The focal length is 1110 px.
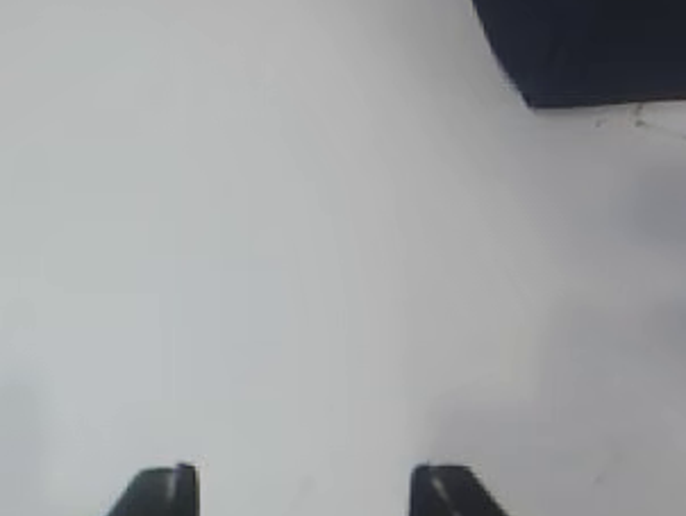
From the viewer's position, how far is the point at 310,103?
456 mm

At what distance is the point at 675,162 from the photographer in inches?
17.13

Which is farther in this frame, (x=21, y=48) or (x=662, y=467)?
(x=21, y=48)

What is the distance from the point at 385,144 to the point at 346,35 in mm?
63

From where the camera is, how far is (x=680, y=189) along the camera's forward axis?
428mm

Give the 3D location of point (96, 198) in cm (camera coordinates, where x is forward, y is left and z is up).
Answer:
(43.1, 9.6, 2.3)

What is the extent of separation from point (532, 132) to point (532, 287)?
0.07m

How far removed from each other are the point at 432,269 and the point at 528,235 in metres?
0.04

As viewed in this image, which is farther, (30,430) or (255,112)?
(255,112)

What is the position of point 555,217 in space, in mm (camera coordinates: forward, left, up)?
(422, -79, 15)

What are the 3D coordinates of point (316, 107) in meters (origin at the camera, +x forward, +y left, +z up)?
(0.455, 0.011, 0.061)

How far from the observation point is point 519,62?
43.5 centimetres

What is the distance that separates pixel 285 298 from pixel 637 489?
13.5 cm

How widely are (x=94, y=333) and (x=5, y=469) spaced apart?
5.7 cm

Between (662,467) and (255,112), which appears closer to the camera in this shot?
(662,467)

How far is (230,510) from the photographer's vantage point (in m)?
0.36

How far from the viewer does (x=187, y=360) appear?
0.39 metres

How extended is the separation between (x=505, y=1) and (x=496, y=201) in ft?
0.26

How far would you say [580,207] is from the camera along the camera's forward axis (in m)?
0.42

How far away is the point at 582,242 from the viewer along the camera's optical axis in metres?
0.41

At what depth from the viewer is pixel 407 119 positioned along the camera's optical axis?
45.1 centimetres
